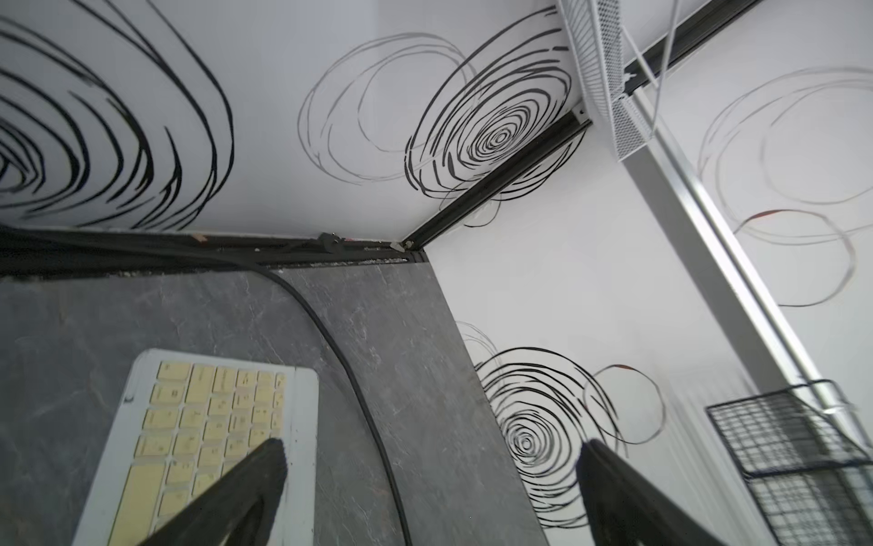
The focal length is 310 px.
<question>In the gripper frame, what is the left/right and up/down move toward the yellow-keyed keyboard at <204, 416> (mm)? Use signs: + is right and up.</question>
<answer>-185, -117</answer>
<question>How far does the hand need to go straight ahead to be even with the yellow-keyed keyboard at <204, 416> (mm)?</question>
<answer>110</answer>
